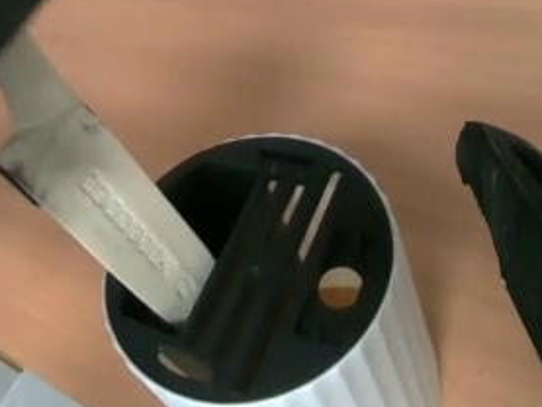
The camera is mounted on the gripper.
camera-nearest of the spot at column 474, row 42 and the spot at column 317, row 327 - The spot at column 317, row 327
the knife at column 92, row 194 distance from lens - 262 mm
the spot at column 206, row 38 vs the spot at column 441, row 63 depth delta - 119 mm
distant one of the spot at column 435, row 49, the spot at column 327, row 218 - The spot at column 435, row 49
camera depth of the spot at column 482, row 51 - 567 mm
true distance the spot at column 474, row 42 to the knife at column 92, row 194 - 421 mm
spatial distance the spot at column 317, row 327 to the spot at column 435, row 49 - 373 mm
